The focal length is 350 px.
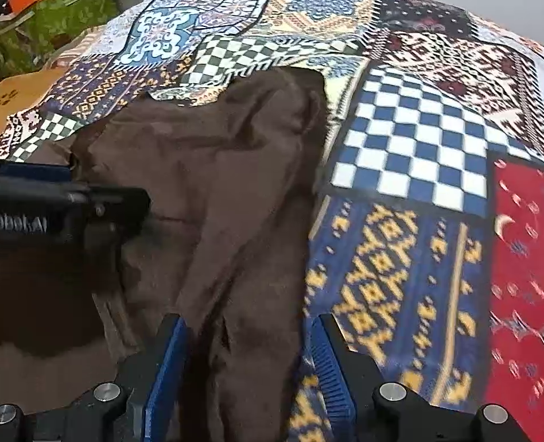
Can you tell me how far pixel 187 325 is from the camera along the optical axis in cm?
12.9

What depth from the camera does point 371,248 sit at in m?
0.160

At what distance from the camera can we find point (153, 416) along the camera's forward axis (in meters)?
0.065

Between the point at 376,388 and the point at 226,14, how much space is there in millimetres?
554

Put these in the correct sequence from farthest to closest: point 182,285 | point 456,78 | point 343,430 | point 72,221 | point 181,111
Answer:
1. point 456,78
2. point 181,111
3. point 182,285
4. point 72,221
5. point 343,430

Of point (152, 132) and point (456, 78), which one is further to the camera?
point (456, 78)

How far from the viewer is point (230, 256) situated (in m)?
0.146

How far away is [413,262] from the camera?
15.2 centimetres

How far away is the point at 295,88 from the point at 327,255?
10.3 cm

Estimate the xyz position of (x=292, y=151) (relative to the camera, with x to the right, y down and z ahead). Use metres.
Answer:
(0.011, -0.036, 0.181)

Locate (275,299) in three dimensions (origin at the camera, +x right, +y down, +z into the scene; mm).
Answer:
(1, 29, 130)

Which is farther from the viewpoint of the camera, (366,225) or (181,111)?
(181,111)

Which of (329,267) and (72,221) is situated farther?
(329,267)

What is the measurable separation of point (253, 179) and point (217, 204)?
22 millimetres

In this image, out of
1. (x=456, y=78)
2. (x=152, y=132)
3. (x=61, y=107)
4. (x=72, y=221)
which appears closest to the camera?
(x=72, y=221)

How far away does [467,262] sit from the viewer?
147mm

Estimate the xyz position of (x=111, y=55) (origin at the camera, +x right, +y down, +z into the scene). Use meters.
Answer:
(-0.260, -0.279, 0.499)

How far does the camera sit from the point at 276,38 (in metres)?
0.419

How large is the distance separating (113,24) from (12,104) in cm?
27.7

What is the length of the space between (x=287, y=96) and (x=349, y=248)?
0.096 m

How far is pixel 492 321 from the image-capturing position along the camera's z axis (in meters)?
0.123

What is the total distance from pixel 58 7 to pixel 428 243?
5.101 ft

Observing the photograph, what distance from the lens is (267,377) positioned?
11.3 centimetres
